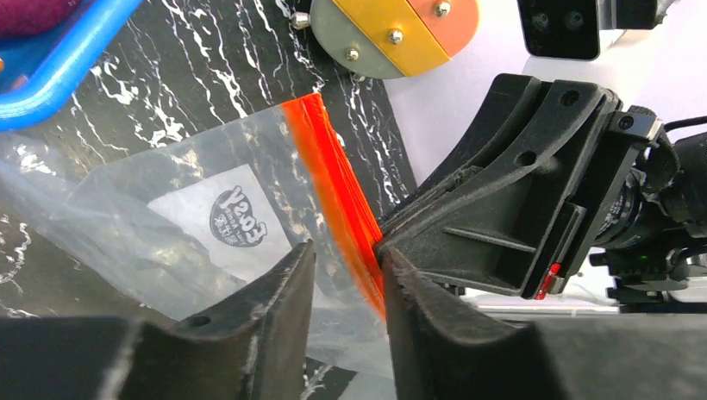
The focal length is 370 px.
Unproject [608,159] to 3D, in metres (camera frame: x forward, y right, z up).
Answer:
(0.166, 0.114, 0.018)

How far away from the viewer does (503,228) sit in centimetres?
17.5

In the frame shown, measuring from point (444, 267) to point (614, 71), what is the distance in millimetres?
124

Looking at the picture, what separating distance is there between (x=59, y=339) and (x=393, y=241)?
0.125m

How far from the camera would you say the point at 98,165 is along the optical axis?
0.325 metres

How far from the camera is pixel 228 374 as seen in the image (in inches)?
2.52

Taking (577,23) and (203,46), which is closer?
(577,23)

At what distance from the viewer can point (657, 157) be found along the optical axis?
0.199 metres

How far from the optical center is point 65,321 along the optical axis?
0.110ft

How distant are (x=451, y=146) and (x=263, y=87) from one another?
1.460 ft

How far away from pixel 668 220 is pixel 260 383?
26.8 centimetres

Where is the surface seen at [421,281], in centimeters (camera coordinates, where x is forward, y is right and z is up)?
(9.9, 1.8, -2.2)

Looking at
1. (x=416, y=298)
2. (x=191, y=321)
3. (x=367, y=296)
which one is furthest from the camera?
(x=367, y=296)

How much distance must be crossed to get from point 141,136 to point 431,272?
0.325m

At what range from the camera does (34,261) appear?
0.279 m

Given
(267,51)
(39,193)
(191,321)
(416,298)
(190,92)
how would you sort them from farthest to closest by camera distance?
(267,51), (190,92), (39,193), (416,298), (191,321)

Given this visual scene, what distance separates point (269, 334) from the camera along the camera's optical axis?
0.274 ft

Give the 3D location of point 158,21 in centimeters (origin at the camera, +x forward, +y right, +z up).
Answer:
(39.2, -20.7, 18.9)

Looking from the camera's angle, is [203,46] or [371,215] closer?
[371,215]

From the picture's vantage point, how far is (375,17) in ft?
1.693

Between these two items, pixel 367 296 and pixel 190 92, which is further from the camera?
pixel 190 92

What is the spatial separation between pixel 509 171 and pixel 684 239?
16.9 cm

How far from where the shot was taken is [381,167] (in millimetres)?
716
